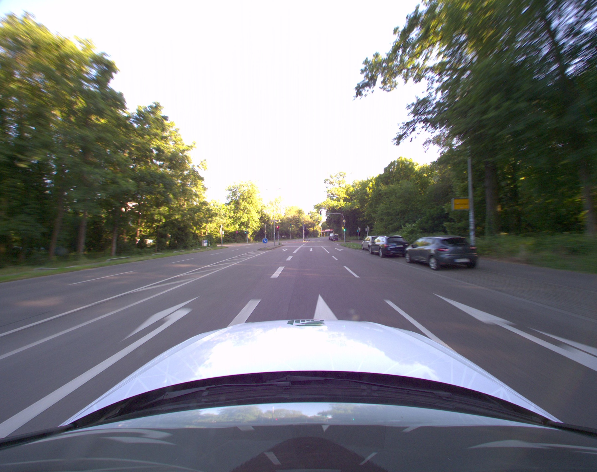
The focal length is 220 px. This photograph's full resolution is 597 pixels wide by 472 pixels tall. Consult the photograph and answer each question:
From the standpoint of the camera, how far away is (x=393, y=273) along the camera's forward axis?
8.85 metres

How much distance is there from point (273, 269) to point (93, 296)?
20.4 feet

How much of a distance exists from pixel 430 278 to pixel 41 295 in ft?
39.2

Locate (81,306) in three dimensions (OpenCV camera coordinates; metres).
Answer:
(-5.03, 1.62, 5.08)

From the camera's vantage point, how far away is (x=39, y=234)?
44.7 ft

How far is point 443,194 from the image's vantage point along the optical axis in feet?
102

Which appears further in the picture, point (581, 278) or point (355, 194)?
point (355, 194)

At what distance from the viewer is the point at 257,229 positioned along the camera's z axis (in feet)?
198

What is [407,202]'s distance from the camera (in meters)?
33.8

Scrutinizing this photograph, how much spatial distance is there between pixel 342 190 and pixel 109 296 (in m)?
50.7

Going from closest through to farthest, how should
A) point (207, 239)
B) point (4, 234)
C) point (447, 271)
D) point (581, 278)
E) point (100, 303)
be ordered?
point (100, 303)
point (581, 278)
point (447, 271)
point (4, 234)
point (207, 239)

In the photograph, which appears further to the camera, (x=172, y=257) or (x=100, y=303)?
(x=172, y=257)

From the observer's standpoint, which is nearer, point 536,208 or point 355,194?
point 536,208

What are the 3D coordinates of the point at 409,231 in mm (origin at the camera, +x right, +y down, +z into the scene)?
(10154, -270, 21242)

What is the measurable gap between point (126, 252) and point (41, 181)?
7701 millimetres

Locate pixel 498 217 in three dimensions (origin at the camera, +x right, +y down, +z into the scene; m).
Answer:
(12.65, -1.10, 14.40)

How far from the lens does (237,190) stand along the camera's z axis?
2082 inches

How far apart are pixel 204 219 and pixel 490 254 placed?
101 ft

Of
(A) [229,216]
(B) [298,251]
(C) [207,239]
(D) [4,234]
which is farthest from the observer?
(A) [229,216]

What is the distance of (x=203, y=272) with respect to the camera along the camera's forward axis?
386 inches

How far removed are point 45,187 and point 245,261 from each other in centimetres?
1699

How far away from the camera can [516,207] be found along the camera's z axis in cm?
1422

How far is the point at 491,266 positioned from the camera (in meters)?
9.43
